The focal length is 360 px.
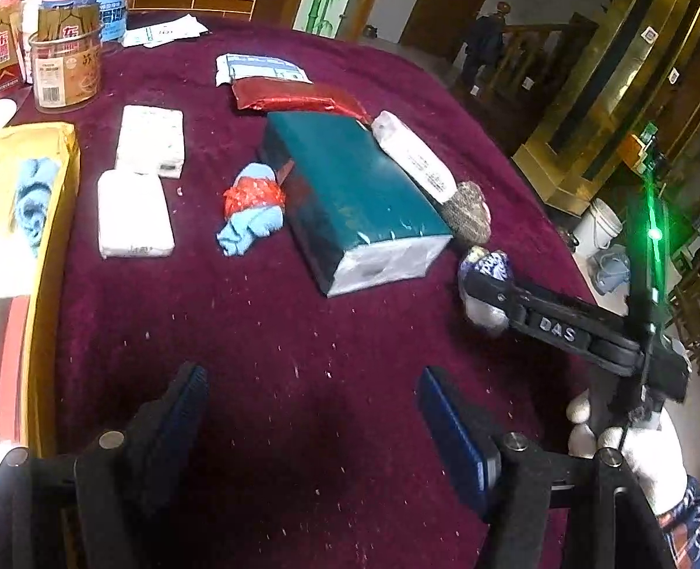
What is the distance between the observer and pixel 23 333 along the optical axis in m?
0.116

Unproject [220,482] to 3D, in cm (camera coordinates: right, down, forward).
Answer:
(-5.8, 9.3, 14.1)

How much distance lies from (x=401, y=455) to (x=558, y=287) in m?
0.273

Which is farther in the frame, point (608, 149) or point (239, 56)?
point (608, 149)

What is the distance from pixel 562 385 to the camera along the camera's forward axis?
26.4 centimetres

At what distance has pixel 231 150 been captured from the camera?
285 mm

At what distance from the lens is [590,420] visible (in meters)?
0.185

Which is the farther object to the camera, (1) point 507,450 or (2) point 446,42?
(2) point 446,42

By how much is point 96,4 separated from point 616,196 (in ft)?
8.833

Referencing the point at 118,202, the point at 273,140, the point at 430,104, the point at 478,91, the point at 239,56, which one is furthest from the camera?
the point at 478,91

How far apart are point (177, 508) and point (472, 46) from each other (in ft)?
11.116

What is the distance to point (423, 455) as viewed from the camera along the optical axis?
18.8cm

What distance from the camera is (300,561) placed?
0.429 feet

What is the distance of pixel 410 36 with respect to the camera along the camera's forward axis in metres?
3.832

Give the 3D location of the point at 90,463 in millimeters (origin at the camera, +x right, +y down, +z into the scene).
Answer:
(-56, 41, 57)

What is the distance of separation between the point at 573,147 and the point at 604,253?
75.7cm

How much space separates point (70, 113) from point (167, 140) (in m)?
0.147

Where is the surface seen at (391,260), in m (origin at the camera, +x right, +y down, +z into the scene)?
(0.026, -0.015, 0.224)

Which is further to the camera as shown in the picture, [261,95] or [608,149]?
[608,149]

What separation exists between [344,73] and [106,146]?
40.1 cm

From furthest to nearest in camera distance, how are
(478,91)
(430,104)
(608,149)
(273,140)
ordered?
(478,91)
(608,149)
(430,104)
(273,140)

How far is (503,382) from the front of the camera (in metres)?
0.241

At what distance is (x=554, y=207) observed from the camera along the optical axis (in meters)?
1.938
